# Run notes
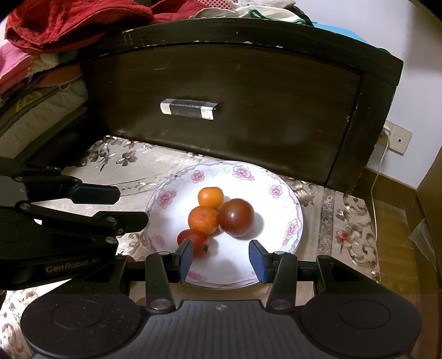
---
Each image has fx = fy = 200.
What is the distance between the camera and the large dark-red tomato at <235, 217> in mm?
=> About 210 millimetres from the camera.
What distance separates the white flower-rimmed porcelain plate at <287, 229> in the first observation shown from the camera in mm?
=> About 219 millimetres from the camera.
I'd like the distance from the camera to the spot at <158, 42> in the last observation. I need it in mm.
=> Estimated at 222 millimetres.
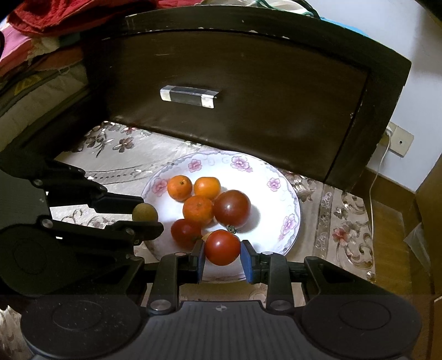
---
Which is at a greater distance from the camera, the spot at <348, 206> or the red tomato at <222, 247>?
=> I'd go with the spot at <348, 206>.
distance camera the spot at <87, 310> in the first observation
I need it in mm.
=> About 45 millimetres.
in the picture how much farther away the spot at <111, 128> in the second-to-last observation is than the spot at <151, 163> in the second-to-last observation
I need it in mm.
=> I'd say 52 millimetres.
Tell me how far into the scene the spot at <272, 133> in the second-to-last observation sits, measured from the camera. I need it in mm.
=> It's about 269 millimetres away.
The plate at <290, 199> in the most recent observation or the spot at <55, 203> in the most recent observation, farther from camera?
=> The plate at <290, 199> in the most recent observation lies farther out.
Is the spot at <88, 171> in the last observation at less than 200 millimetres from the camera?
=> Nope
